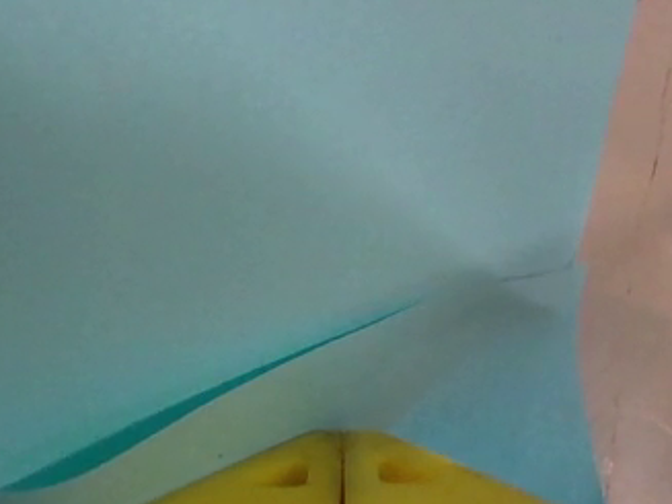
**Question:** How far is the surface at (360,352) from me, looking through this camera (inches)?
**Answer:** About 3.7 in.

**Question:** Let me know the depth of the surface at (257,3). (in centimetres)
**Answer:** About 6.9 cm.

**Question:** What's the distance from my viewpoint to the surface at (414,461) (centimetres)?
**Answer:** About 8.5 cm.

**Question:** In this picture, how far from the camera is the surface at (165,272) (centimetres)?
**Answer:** About 7.1 cm.

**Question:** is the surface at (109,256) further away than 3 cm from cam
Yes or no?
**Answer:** Yes.

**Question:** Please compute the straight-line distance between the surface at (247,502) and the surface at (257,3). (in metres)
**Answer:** About 0.045 m.

